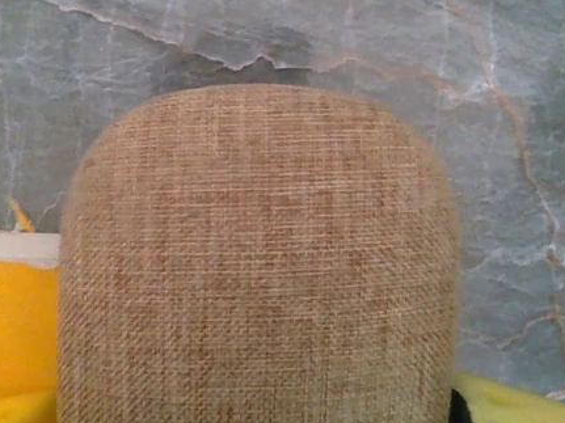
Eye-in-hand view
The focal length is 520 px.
1. What horizontal-and-vertical displacement aligns the gripper with the brown woven pouch located at (258, 314)? Use mm.
2 to the right, then 29 up
